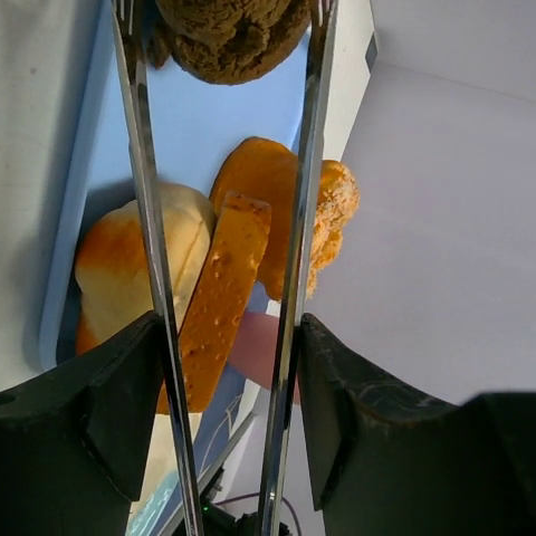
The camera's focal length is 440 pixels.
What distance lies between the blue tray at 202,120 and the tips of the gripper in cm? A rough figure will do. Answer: 14
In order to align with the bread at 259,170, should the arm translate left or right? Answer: right
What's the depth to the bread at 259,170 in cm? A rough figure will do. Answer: 30
